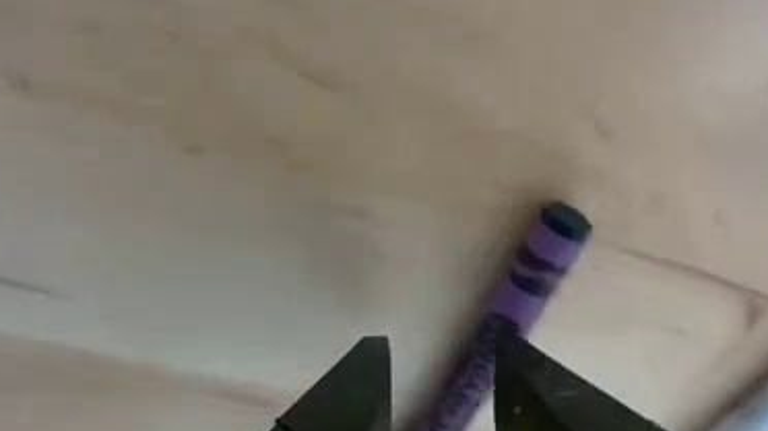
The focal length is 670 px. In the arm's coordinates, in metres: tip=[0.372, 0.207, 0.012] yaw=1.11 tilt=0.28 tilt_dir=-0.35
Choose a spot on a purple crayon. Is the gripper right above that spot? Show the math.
Purple crayon: pixel (513, 308)
Where the gripper would land: (450, 328)
Offset right in the image ~ 0.010 m
Offset up in the image ~ 0.005 m
Image right, in the arm's axes = (cos(yaw), sin(yaw)) = (cos(1.11), sin(1.11)) = (0.445, 0.896)
Image up, in the arm's axes = (-sin(yaw), cos(yaw)) = (-0.896, 0.445)
Move = offset right * image right + offset up * image up = 0.010 * (0.445, 0.896) + 0.005 * (-0.896, 0.445) = (0.000, 0.011) m
New position = tip + move = (0.372, 0.207) + (0.000, 0.011) = (0.372, 0.218) m
Length of the move = sqrt(0.000**2 + 0.011**2) = 0.011 m
Lined up (within 0.02 m)? 0.011 < 0.02, so yes
